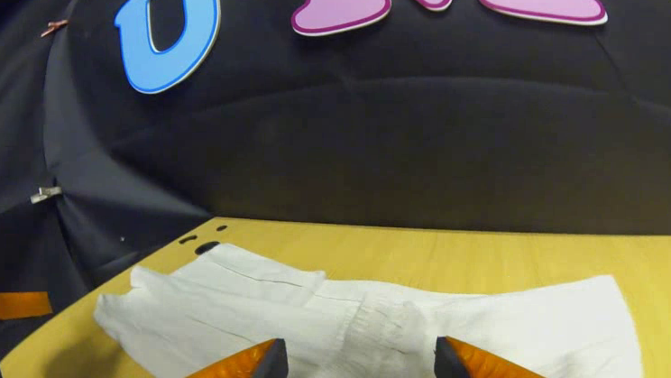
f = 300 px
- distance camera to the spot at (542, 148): 281 mm
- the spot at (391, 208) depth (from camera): 436 mm
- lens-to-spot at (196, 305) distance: 334 mm
